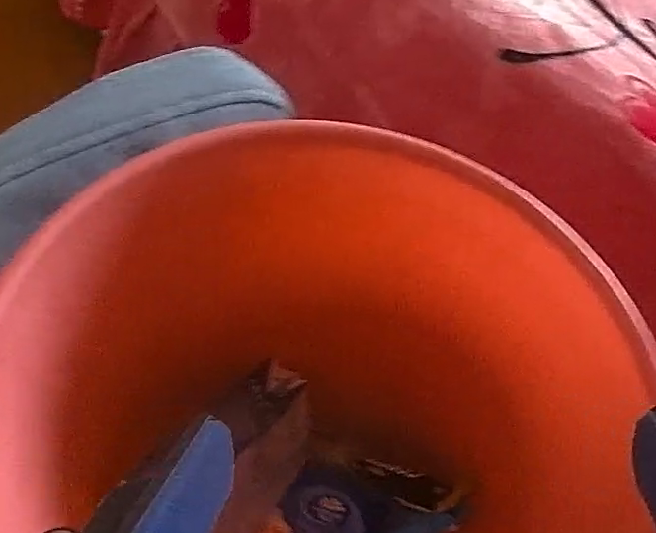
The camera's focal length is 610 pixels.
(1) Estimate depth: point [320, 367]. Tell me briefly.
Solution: The camera is separated from point [320, 367] by 0.300 metres.
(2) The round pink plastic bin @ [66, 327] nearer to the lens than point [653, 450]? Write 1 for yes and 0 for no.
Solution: 0
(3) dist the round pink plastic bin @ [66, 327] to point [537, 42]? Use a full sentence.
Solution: The actual distance between the round pink plastic bin @ [66, 327] and point [537, 42] is close to 0.279 metres.
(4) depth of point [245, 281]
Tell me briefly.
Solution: The z-distance from the camera to point [245, 281] is 0.234 metres.
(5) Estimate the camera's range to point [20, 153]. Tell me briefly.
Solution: In camera coordinates, point [20, 153] has a depth of 0.210 metres.
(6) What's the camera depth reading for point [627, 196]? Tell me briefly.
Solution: The camera sees point [627, 196] at a depth of 0.264 metres.
